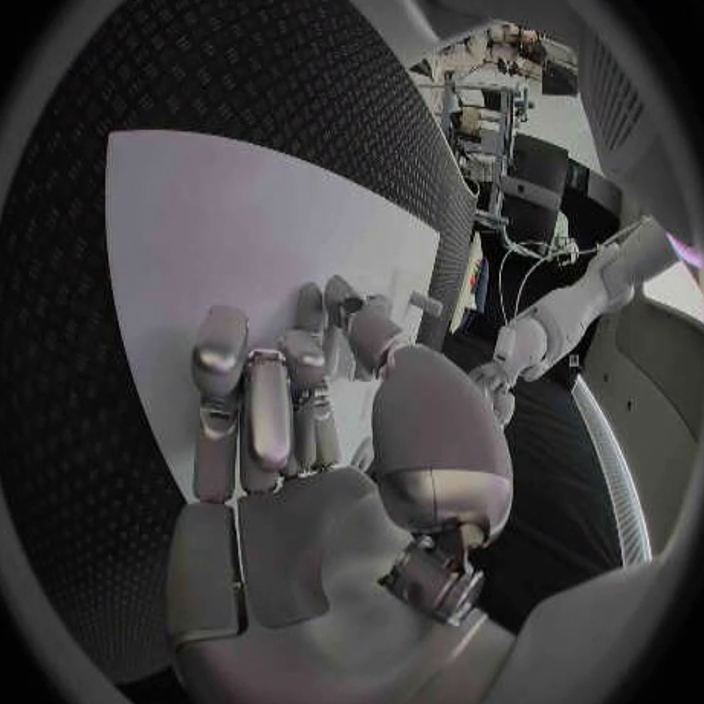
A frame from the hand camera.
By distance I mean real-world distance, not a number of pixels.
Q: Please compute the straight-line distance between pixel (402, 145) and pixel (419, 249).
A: Approximately 0.115 m.
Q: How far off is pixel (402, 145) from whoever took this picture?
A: Approximately 0.159 m.
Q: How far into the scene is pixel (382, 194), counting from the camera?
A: Approximately 0.161 m.
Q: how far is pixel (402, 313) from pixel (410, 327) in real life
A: Approximately 0.052 m.
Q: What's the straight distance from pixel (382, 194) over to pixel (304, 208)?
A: Approximately 0.091 m.
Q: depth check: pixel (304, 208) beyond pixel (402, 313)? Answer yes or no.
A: No.
